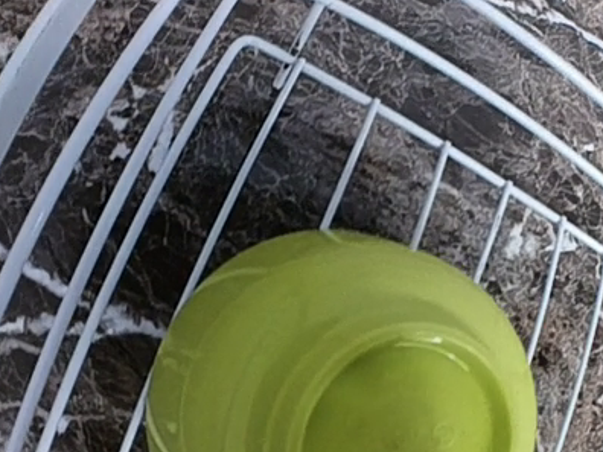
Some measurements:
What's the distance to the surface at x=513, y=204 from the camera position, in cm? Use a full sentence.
The distance between the lens and the surface at x=513, y=204 is 21.3 cm.

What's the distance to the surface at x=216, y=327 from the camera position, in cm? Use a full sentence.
The distance between the lens and the surface at x=216, y=327 is 10.5 cm.

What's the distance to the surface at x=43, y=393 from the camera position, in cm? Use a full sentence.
The distance between the lens and the surface at x=43, y=393 is 15.1 cm.

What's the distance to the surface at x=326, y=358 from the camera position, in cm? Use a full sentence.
The distance between the lens and the surface at x=326, y=358 is 9.9 cm.

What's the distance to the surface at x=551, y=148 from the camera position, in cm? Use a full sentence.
The distance between the lens and the surface at x=551, y=148 is 22.6 cm.

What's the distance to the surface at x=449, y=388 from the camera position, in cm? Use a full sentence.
The distance between the lens and the surface at x=449, y=388 is 10.7 cm.

